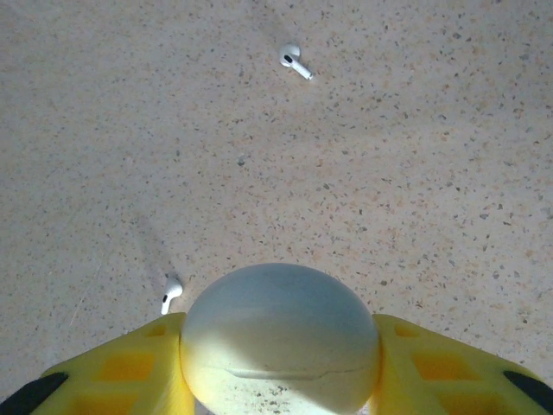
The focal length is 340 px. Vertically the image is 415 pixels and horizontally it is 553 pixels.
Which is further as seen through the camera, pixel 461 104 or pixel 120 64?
pixel 120 64

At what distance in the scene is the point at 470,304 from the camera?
0.196 metres

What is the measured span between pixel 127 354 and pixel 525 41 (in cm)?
25.0

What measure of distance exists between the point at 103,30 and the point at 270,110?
8.75 inches

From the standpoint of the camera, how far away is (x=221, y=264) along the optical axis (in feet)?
0.874

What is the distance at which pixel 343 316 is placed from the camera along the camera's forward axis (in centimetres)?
7.2

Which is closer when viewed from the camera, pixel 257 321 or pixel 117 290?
pixel 257 321

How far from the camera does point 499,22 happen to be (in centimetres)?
20.0

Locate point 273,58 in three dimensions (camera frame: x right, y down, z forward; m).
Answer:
(-0.003, -0.118, 0.261)

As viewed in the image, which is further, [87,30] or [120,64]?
[87,30]

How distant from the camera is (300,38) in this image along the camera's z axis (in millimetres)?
253

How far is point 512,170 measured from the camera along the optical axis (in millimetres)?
192

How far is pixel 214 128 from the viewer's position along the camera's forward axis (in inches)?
10.96

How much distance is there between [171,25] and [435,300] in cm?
31.3

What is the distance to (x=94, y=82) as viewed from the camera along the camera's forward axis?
1.127 ft

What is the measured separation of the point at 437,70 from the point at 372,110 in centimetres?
4.5

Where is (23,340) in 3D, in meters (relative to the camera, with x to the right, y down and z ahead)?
(-0.274, 0.139, 0.361)

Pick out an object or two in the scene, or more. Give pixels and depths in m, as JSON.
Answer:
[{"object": "charging case", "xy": [280, 341], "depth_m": 0.069}]
